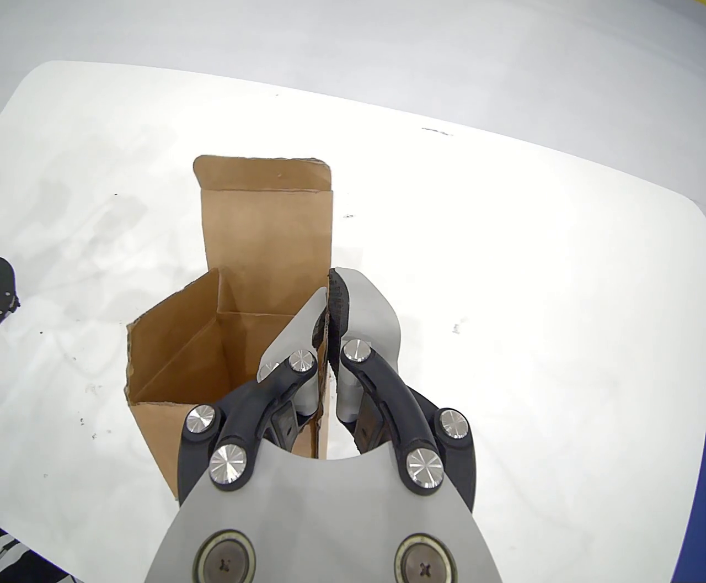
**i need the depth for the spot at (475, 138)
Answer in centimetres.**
29.6 centimetres

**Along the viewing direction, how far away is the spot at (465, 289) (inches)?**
10.4 inches

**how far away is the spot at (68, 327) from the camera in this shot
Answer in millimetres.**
278 millimetres

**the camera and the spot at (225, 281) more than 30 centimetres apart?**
no

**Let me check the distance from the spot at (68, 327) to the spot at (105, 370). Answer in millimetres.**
67 millimetres

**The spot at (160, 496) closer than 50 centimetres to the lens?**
yes

